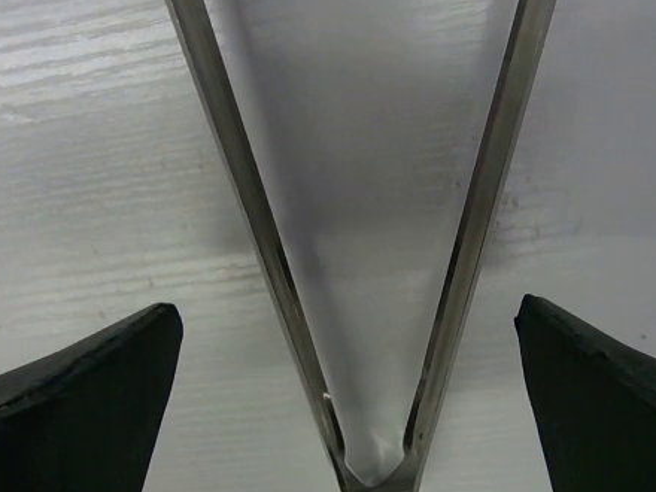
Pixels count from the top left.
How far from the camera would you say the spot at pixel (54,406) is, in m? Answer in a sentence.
The distance between the lens and the spot at pixel (54,406) is 0.094 m.
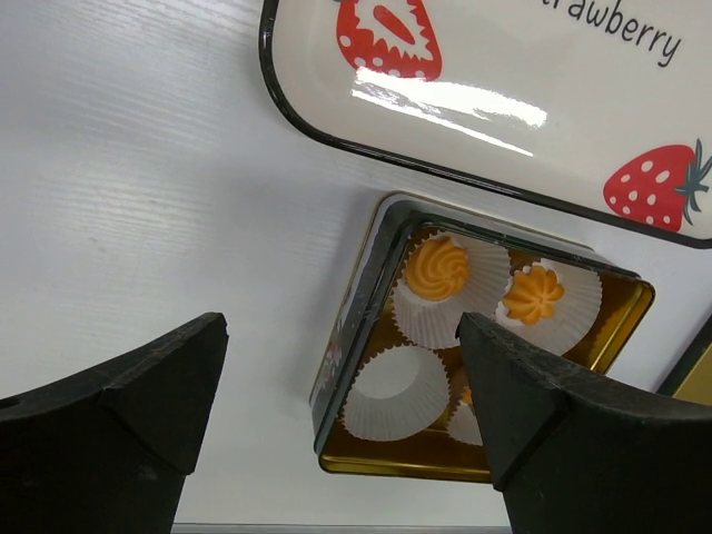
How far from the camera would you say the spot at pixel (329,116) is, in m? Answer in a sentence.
The distance between the lens and the spot at pixel (329,116) is 0.226 m.
